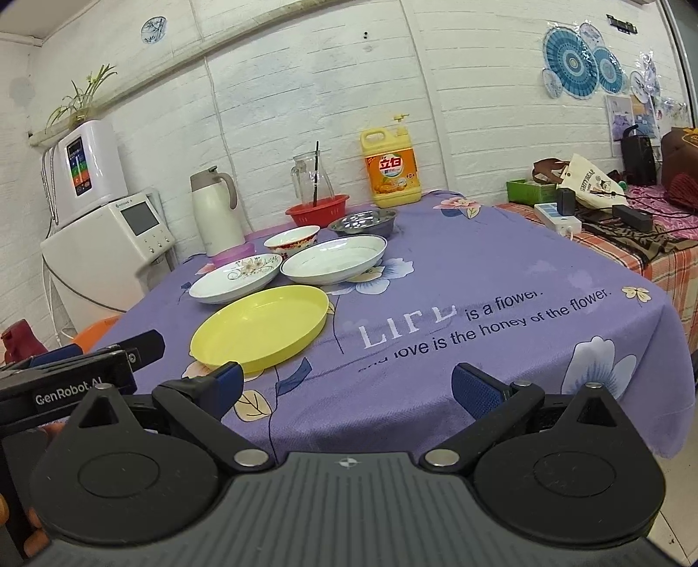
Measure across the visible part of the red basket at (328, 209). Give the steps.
Physical size ≈ 14.3 cm
Edges: (293, 220), (345, 207)
Size in pixels = √((345 - 293)² + (220 - 207)²) = 54 px
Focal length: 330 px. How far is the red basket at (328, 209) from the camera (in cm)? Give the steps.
Distance from the camera = focal length × physical size / size in pixels = 330 × 14.3 / 54 = 87.4 cm
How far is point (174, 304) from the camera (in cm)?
56.7
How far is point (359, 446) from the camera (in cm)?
22.1
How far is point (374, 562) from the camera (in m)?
0.03
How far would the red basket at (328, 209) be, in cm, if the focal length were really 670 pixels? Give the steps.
Distance from the camera = focal length × physical size / size in pixels = 670 × 14.3 / 54 = 177.4 cm
